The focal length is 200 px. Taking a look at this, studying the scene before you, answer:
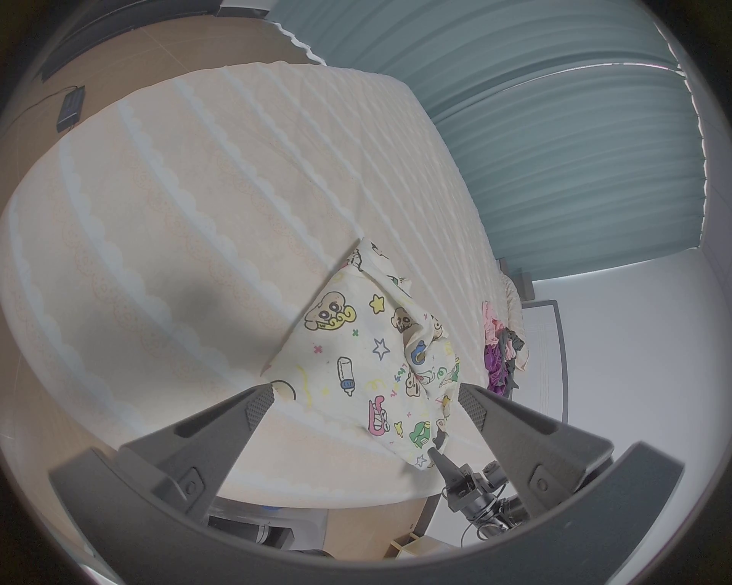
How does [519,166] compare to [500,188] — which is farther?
[500,188]

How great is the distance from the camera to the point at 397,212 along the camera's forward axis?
0.364m

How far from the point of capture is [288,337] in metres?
0.179

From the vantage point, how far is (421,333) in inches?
9.55

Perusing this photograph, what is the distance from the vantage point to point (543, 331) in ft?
4.323

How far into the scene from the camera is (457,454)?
425mm

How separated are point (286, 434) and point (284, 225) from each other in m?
0.210

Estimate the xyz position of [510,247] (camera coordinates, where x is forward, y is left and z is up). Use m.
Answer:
(1.569, -1.357, 0.426)

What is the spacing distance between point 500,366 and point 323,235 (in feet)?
2.917

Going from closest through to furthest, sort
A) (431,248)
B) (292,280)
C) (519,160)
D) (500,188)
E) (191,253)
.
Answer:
(191,253), (292,280), (431,248), (519,160), (500,188)

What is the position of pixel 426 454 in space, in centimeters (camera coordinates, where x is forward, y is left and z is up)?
(24.4, -9.3, -24.9)

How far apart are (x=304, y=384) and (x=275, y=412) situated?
0.040 metres

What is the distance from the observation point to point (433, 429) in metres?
0.262

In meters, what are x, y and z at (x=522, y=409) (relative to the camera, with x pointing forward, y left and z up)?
(0.051, -0.055, -0.041)

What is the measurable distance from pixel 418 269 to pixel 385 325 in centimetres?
19.5

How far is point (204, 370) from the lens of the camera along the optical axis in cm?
12.1

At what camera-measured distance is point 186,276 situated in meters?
0.122

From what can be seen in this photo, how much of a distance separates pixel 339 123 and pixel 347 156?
0.084m

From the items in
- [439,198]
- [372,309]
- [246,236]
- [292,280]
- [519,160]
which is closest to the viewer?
[246,236]

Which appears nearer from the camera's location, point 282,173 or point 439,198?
point 282,173

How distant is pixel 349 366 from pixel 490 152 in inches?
64.21

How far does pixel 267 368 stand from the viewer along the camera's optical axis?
15.8cm

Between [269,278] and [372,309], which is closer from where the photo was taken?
[269,278]
